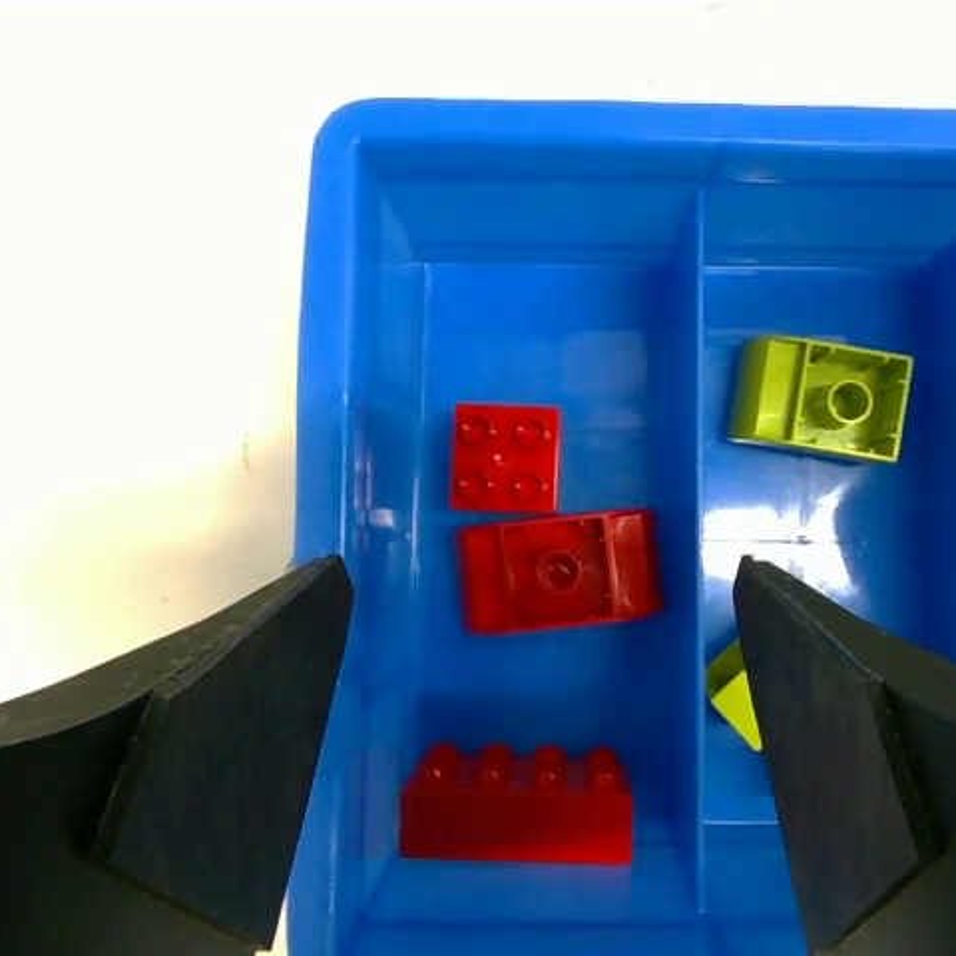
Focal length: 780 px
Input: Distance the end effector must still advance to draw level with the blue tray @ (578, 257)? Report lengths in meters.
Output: The along-axis distance from the fingertips to the blue tray @ (578, 257) works out to 0.130 meters.
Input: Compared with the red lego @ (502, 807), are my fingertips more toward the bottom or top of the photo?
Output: The fingertips are closer to the top edge than the red lego @ (502, 807).
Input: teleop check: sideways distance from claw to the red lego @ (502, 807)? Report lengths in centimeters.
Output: To line the gripper up with the red lego @ (502, 807), it needs to move 1.3 centimeters to the left.
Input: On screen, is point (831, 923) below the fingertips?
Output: Yes.
